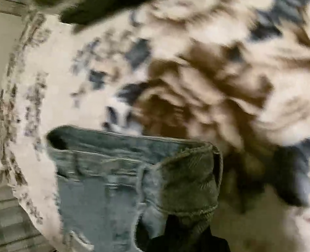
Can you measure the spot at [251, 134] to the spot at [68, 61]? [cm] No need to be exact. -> 30 centimeters
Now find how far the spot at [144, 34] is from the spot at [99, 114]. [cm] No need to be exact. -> 11 centimeters
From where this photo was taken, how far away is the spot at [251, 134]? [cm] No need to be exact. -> 13 centimeters
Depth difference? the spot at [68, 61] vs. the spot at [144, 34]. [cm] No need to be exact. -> 11 centimeters
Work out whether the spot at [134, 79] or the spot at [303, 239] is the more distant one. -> the spot at [134, 79]
